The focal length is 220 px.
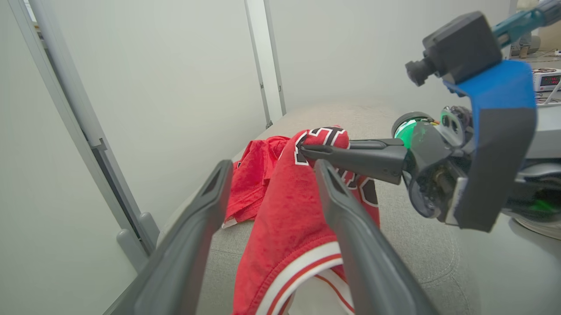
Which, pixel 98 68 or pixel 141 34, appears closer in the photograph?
pixel 98 68

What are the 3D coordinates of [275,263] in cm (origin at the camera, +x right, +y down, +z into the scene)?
(-0.4, 8.5, 16.1)

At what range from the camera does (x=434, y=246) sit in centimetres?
28.0

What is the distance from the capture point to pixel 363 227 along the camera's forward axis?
0.07 m

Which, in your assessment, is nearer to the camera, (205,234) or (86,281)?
(205,234)

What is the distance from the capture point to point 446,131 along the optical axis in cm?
14.4

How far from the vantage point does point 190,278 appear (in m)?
0.06

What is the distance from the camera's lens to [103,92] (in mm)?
563

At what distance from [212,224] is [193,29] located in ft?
3.29

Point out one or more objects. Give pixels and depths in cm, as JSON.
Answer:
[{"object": "cloth", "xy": [285, 227], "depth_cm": 16.6}]

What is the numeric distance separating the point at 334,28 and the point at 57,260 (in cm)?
132.7

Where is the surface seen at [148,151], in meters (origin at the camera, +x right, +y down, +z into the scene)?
(-0.433, 0.002, 0.689)

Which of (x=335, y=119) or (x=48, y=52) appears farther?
(x=335, y=119)

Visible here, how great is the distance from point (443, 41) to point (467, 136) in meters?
0.06

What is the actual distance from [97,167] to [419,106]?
130.9cm

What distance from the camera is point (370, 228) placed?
0.07 metres

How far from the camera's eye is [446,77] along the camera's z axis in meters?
0.13

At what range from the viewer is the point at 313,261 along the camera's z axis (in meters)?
0.15
